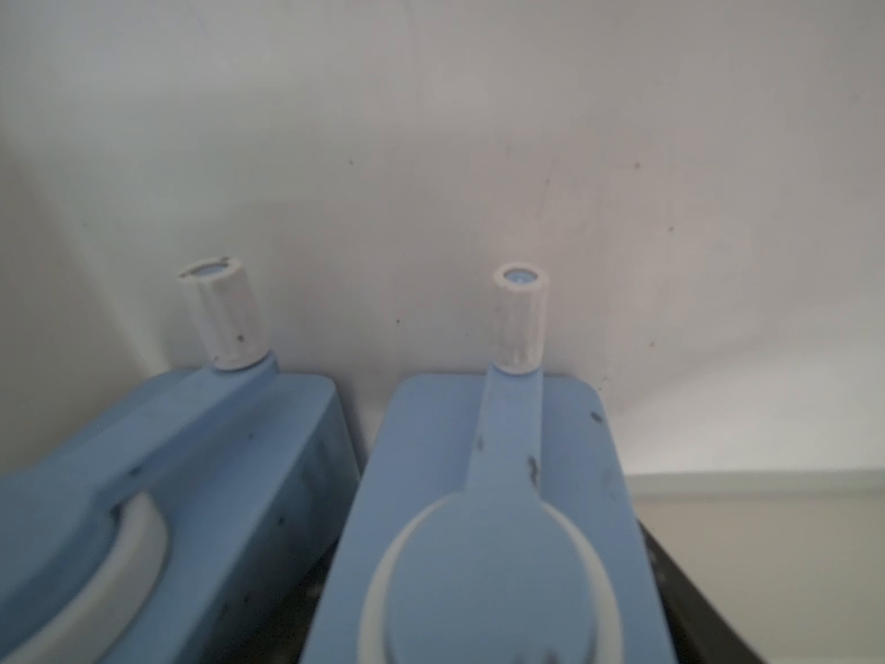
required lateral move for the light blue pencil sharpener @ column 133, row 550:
left
